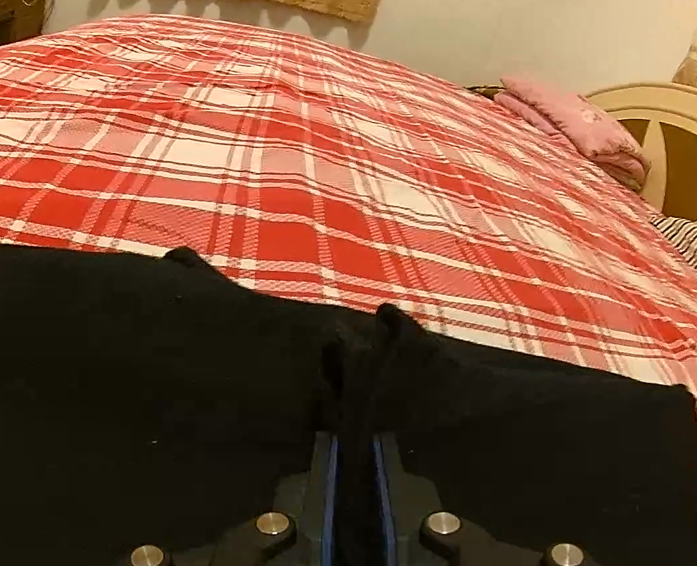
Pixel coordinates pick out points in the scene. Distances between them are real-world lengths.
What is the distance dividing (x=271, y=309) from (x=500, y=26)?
8.435ft

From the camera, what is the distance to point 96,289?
12.2 centimetres

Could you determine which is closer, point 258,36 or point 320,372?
point 320,372

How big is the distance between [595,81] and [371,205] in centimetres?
197.5

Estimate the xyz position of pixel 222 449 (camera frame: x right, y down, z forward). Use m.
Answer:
(-0.038, 0.049, 0.112)

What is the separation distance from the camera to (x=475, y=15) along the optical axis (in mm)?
1925

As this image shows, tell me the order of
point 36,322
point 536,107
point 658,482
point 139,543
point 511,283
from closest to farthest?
1. point 139,543
2. point 36,322
3. point 658,482
4. point 511,283
5. point 536,107

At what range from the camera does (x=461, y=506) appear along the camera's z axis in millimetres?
125

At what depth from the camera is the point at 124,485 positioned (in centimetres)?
9.2

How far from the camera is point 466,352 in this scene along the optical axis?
182 millimetres

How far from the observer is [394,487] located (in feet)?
0.281

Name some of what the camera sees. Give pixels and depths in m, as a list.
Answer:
- pink pillow (574, 124): 1.140 m

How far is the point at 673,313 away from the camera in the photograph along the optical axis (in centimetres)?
38.5

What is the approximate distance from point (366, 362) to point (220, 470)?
6.5 cm

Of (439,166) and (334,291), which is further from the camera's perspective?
(439,166)

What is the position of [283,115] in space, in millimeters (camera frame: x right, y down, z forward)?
(-66, -174, 392)

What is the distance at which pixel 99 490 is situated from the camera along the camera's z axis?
88mm

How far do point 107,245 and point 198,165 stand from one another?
4.15 inches
